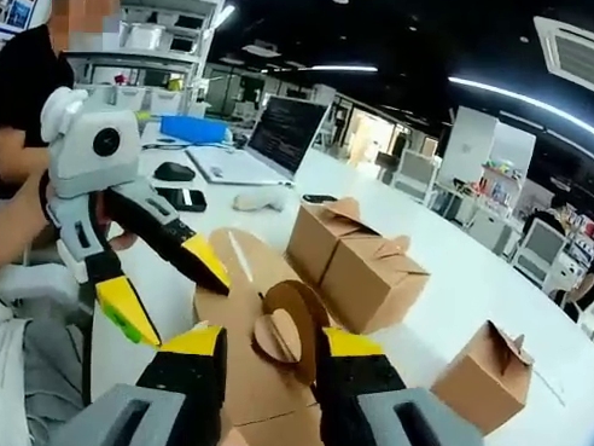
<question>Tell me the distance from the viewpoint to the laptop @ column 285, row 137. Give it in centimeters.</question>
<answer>Approximately 76.9 centimeters.</answer>
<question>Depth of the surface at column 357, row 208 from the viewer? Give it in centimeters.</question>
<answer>Approximately 37.4 centimeters.</answer>
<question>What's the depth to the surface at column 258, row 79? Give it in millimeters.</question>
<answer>Approximately 5156 millimeters.</answer>
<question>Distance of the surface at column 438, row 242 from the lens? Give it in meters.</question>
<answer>Approximately 0.693 meters.</answer>
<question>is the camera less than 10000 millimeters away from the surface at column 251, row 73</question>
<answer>Yep.</answer>
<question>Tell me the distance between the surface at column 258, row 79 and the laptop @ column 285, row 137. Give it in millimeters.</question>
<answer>Approximately 5394 millimeters.</answer>
